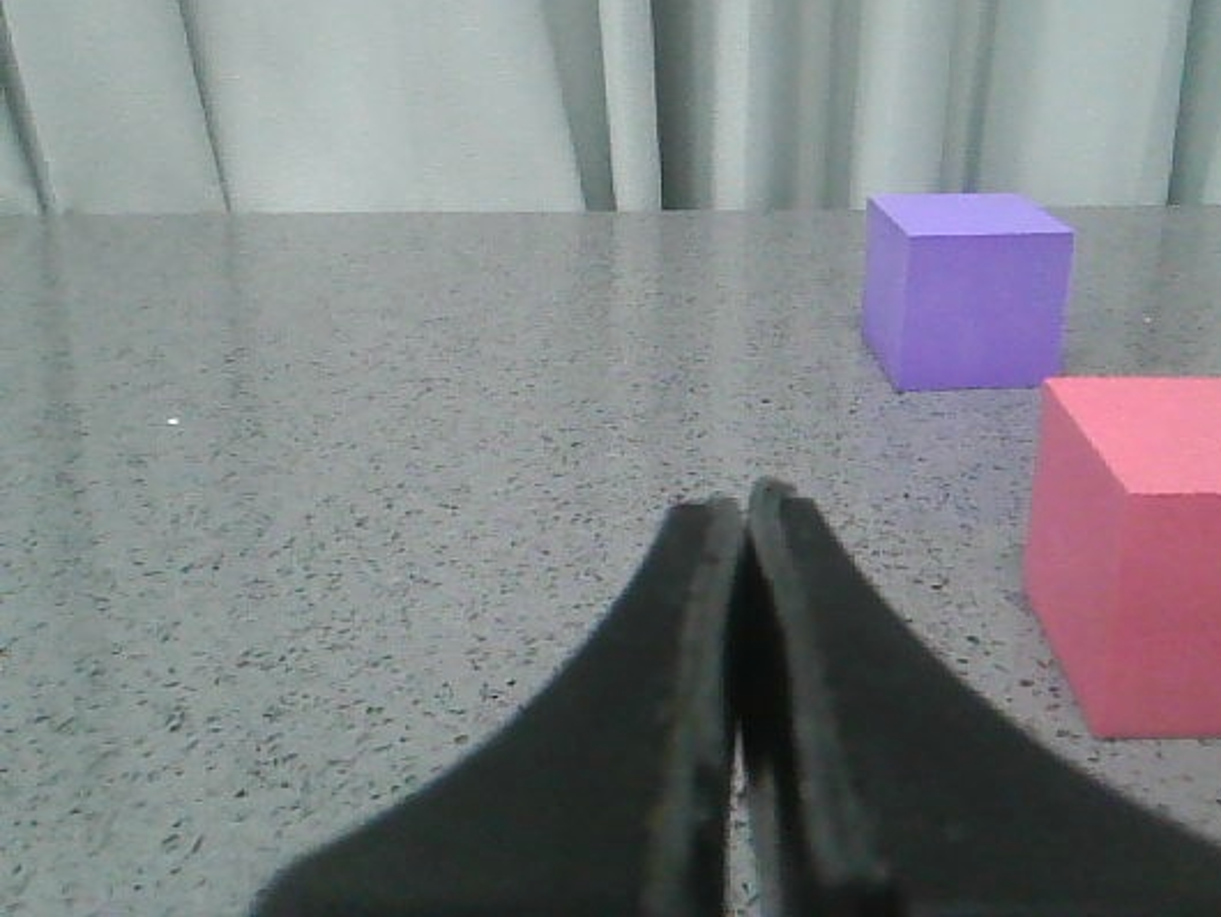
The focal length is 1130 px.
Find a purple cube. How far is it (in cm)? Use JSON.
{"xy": [964, 270], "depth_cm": 39.9}
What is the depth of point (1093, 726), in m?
0.243
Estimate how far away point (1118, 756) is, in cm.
23.6
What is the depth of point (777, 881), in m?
0.084
